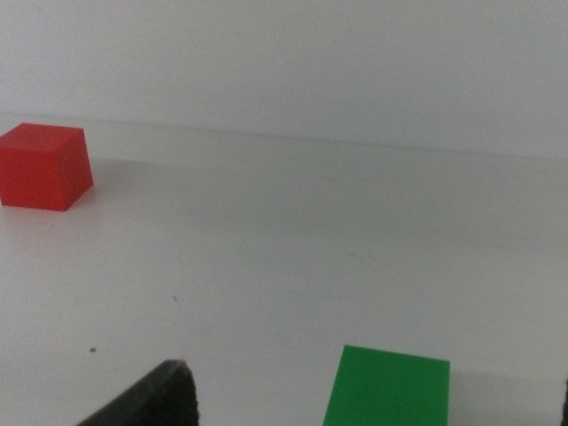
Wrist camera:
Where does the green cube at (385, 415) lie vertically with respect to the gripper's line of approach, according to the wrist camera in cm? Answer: down by 8.2 centimeters
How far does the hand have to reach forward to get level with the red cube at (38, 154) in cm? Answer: 35.3 centimeters
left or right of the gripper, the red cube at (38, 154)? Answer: left
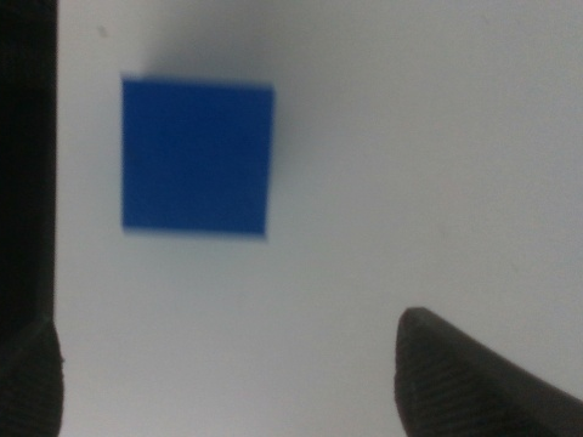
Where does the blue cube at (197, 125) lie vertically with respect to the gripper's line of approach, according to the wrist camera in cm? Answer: up by 3.3 centimeters
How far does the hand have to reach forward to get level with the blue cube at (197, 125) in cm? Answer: 7.8 centimeters
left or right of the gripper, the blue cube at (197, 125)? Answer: left
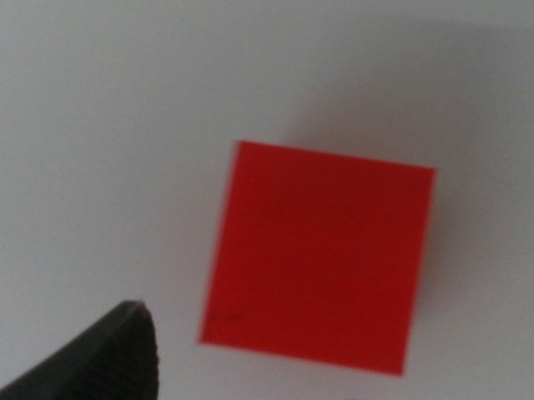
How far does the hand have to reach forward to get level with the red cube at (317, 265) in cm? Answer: 4.3 centimeters
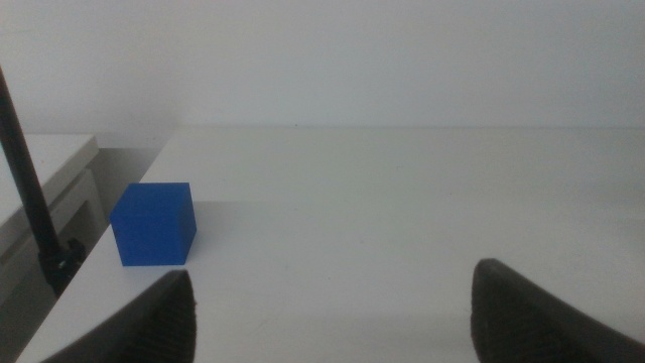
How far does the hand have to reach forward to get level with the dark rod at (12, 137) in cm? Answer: 30.6 centimeters
